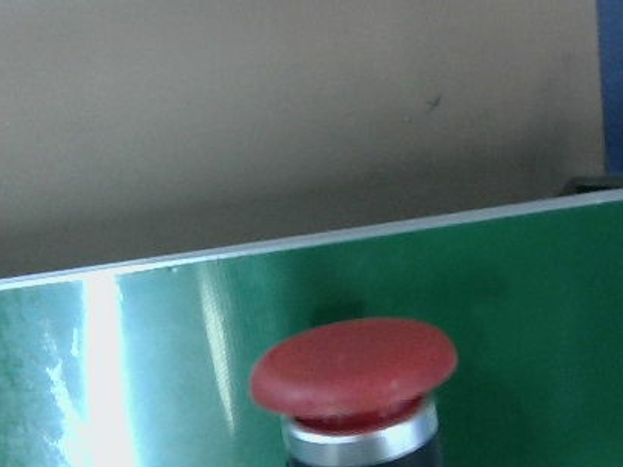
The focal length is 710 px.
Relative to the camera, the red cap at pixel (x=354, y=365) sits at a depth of 14.3 cm.
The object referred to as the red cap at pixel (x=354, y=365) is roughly 4.3 cm long.
